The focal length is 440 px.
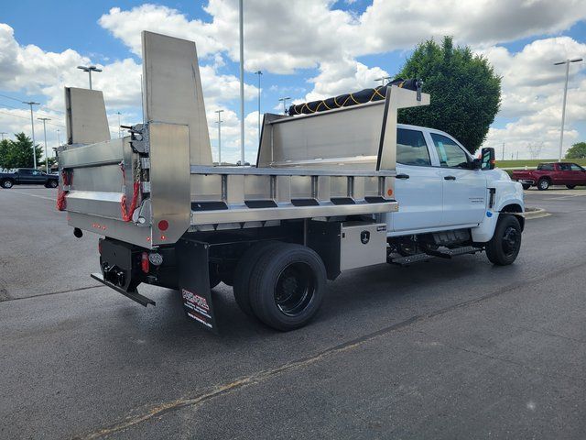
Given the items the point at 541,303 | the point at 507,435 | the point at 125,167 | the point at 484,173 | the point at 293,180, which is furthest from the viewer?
the point at 484,173

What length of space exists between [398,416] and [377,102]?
3.53 metres

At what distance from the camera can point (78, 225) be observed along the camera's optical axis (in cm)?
489

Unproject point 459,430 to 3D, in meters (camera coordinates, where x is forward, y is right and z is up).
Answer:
(2.71, 1.02, -1.28)

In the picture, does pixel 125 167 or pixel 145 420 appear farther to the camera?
pixel 125 167

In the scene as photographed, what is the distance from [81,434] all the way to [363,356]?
2.21 m

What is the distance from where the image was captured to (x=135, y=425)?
2795 millimetres

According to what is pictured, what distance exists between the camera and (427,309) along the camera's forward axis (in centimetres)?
514

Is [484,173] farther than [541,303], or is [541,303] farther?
[484,173]

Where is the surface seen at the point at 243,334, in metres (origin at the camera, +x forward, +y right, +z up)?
(4.39, -0.49, -1.13)

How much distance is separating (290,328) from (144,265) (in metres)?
1.53

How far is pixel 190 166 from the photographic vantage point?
3512 mm

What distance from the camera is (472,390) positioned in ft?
10.5

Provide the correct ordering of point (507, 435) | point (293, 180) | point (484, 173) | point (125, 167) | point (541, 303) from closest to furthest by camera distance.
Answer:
point (507, 435), point (125, 167), point (293, 180), point (541, 303), point (484, 173)

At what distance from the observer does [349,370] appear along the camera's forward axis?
11.6 feet

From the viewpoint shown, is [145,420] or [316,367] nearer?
[145,420]

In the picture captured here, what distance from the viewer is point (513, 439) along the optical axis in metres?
2.62

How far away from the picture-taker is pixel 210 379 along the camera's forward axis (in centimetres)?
343

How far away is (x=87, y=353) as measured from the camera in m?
3.94

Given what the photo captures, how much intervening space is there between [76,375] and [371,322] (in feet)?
9.25

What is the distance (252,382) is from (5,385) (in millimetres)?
1857

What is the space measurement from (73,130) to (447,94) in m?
11.7

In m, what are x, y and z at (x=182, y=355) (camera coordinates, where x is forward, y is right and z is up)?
(3.89, -0.97, -1.18)
